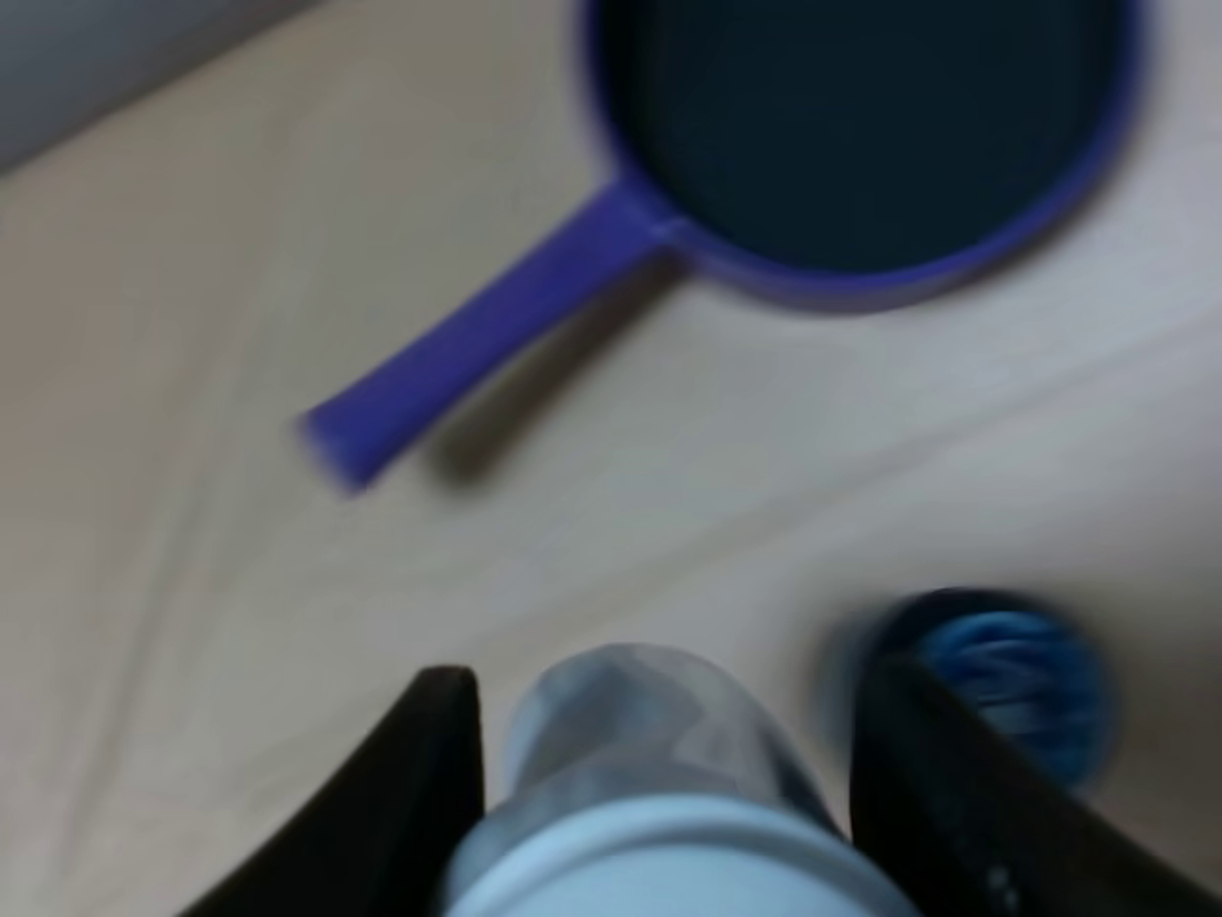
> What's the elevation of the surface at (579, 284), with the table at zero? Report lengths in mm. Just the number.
29
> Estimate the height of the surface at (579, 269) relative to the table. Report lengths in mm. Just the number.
26
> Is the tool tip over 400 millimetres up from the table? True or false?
false
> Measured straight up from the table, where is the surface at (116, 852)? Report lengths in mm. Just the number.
0
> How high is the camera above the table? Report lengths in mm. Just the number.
310
